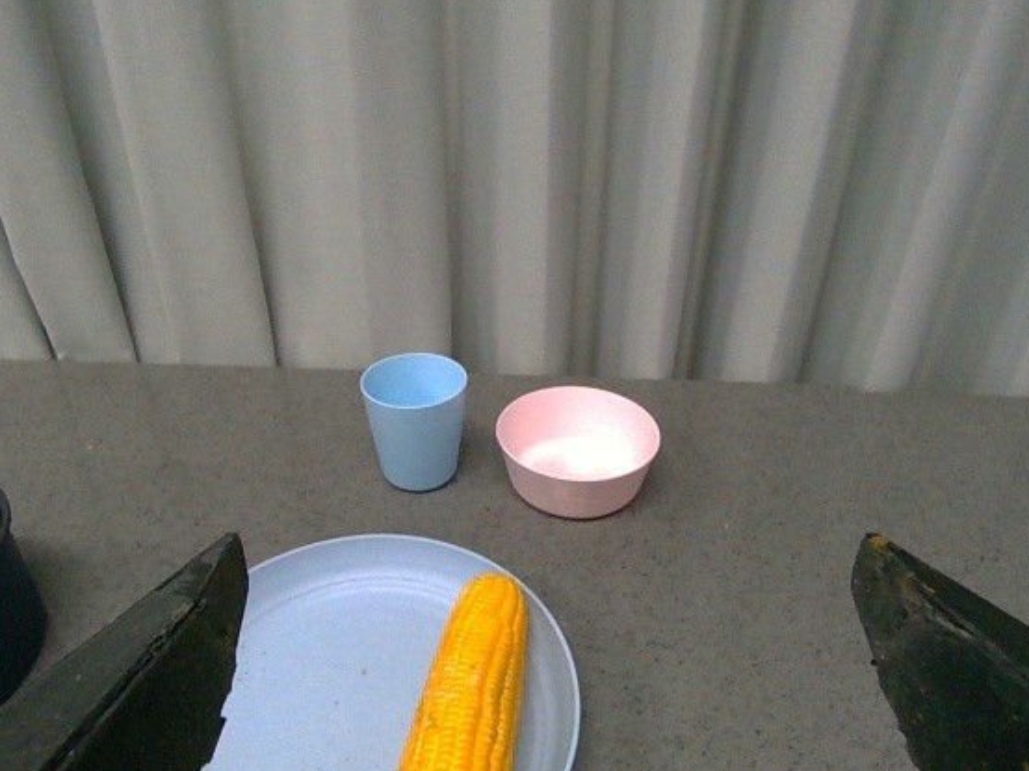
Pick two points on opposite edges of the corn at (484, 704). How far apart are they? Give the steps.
Real span ≈ 4.6 cm
Opposite edges: (424, 695), (521, 710)
Apparent span = √((521 - 424)² + (710 - 695)²) = 98 px
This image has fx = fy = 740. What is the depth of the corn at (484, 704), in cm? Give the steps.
Depth = focal length · real span / apparent span = 740 · 4.6 / 98 = 34.7 cm
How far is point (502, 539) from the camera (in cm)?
51.1
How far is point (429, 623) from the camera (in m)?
0.440
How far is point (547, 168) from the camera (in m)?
0.612
